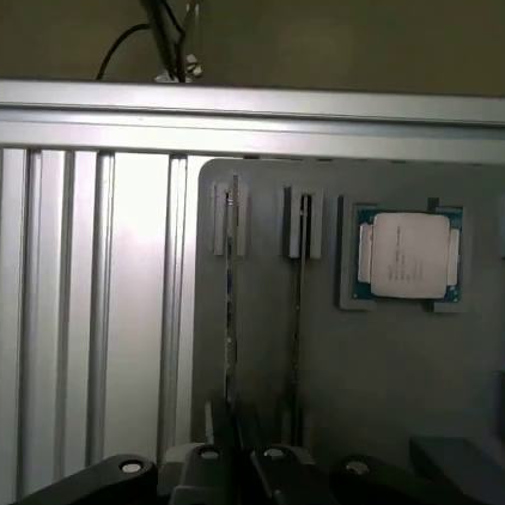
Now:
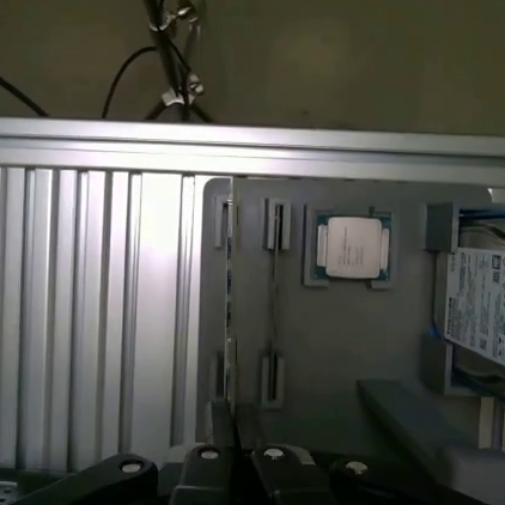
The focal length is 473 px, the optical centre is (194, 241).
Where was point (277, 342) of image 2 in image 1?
[301, 386]
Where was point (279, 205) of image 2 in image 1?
[306, 196]
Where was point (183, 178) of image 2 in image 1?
[172, 160]
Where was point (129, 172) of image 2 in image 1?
[98, 152]
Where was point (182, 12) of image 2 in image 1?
out of view
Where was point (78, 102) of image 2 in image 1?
hidden
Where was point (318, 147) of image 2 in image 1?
[359, 118]
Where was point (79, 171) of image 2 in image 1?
[30, 150]
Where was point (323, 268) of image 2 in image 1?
[367, 284]
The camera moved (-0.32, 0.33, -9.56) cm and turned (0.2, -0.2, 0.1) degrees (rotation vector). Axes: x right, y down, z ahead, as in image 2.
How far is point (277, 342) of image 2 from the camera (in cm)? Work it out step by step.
Match in image 1: (301, 386)
Lens distortion: small
Without the rotation = (301, 386) rotated by (-0.2, 0.2, -0.1) degrees = (303, 388)
Shift in y = 388 - 342 = 46 px
Pixels from centre = 388 - 241 = 147 px
Depth = (focal length × move down - pixels from centre × move ahead) / shift = (473 × 0.33 - 147 × (-9.56)) / 46 = (156.09 - (-1405.32)) / 46 = 1561.41 / 46 = 33.9 cm
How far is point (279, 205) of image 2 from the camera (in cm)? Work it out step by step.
Match in image 1: (306, 196)
Lens distortion: small
Without the rotation = (306, 196) rotated by (-0.2, 0.2, -0.1) degrees = (308, 197)
Shift in x = 308 - 279 = 29 px
Pixels from centre = 308 - 194 = 114 px
Depth = (focal length × move right - pixels from centre × move ahead) / shift = (473 × (-0.32) - 114 × (-9.56)) / 29 = (-151.36 - (-1089.84)) / 29 = 938.48 / 29 = 32.4 cm
